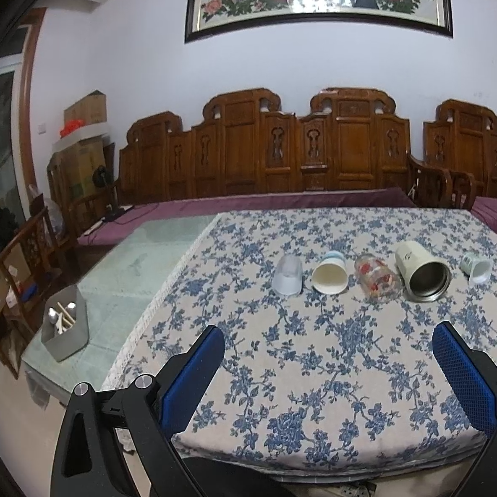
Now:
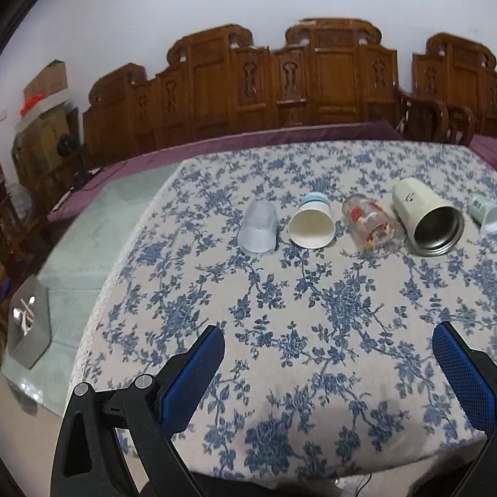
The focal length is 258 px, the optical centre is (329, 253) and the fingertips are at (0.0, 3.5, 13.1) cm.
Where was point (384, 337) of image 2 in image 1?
[382, 359]
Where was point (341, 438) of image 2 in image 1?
[344, 427]
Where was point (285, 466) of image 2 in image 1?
[298, 447]
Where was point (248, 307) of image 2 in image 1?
[277, 333]
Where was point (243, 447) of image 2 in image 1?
[265, 431]
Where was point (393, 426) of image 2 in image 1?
[385, 421]
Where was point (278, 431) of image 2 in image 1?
[295, 420]
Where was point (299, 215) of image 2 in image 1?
[319, 267]
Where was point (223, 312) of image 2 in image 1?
[257, 335]
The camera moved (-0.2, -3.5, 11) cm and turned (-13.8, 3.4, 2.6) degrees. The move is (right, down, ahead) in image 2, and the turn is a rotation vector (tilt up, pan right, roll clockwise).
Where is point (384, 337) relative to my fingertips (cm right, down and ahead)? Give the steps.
In image 1: (382, 359)
Lens distortion: too large to triangulate
Estimated depth ≈ 29.5 cm
Right of the camera ≈ 6.6 cm
Down from the camera ≈ 10.2 cm
Offset = (right, down, depth) - fingertips = (6.6, 10.2, 29.5) - (0.0, 3.5, 13.1) = (6.6, 6.7, 16.4) cm
Between the fingers? no
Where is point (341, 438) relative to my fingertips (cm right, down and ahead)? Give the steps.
In image 1: (344, 427)
Lens distortion: large, but it has little effect on this depth
With the camera's turn undone = (344, 427) rotated by (13.8, -3.4, -2.6) degrees = (333, 347)
Shift in y = 347 - 438 = -91 px
Pixels from centre = 347 - 253 = 94 px
Depth = (focal length * move down - pixels from centre * move ahead) / shift = (258 * (-3.5) - 94 * 11) / (-91) = (-903 - 1034) / (-91) = -1937 / (-91) = 21.3 cm
Right of the camera ≈ 1.2 cm
Down from the camera ≈ 18.8 cm
Offset = (right, down, depth) - fingertips = (1.2, 18.8, 21.3) - (0.0, 3.5, 13.1) = (1.2, 15.3, 8.2) cm
Between the fingers? no
